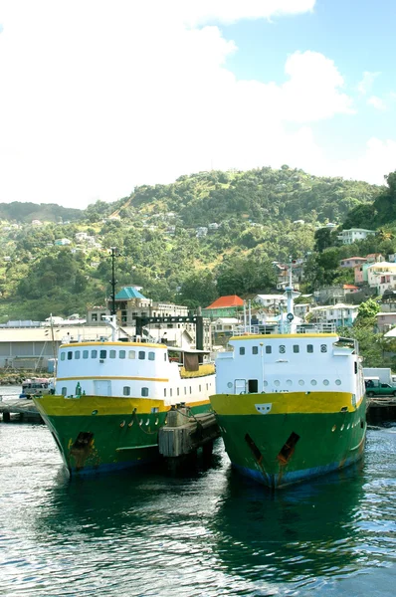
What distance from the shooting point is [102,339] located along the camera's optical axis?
131 ft

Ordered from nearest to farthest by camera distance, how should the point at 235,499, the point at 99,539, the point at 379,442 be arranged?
1. the point at 99,539
2. the point at 235,499
3. the point at 379,442

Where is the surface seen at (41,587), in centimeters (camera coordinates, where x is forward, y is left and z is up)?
(2153, 480, -886)

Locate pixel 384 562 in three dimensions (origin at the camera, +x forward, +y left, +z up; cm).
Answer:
(2298, -610, -864)

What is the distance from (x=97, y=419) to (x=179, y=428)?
477cm

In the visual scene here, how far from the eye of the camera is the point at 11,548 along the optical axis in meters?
25.1

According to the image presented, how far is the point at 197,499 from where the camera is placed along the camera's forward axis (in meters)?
31.3

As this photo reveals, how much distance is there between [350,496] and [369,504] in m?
1.36

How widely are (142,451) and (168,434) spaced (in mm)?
2121

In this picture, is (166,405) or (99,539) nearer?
(99,539)

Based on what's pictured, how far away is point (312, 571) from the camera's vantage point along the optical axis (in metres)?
22.5

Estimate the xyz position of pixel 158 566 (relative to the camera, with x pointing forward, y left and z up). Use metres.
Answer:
(22.83, 1.28, -8.71)

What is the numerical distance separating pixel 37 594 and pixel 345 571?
31.6 feet

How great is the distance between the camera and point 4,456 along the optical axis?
44531 millimetres

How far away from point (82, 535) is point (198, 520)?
461cm

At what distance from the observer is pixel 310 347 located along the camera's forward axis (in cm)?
3462

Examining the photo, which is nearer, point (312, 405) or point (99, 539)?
point (99, 539)

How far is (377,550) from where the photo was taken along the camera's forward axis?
79.4 ft

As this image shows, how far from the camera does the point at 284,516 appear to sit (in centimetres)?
2792

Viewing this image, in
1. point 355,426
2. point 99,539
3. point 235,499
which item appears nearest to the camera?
point 99,539

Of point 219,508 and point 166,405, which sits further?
point 166,405

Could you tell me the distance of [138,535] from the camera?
26109 millimetres

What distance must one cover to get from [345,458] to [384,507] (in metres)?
6.69
